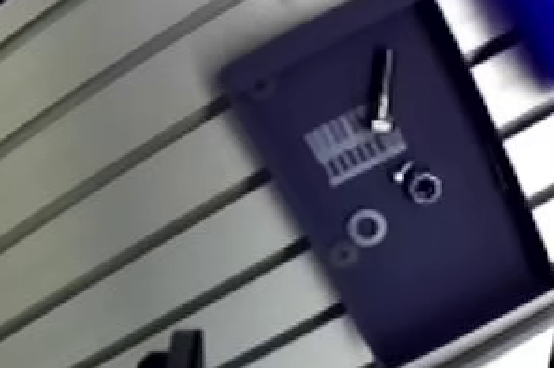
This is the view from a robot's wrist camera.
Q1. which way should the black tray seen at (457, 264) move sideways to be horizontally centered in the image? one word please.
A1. left

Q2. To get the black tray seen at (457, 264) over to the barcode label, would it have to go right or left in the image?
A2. left

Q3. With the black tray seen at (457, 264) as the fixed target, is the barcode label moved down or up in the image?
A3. down

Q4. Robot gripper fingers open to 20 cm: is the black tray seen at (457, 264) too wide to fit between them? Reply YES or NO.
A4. NO

